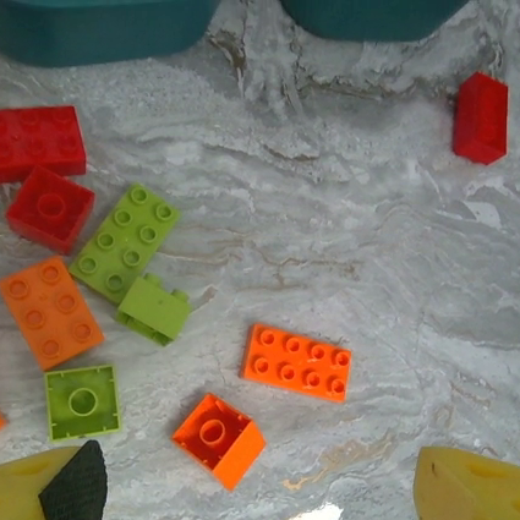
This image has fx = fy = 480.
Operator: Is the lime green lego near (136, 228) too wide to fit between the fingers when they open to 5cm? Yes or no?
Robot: No
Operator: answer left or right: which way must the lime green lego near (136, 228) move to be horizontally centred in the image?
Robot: right
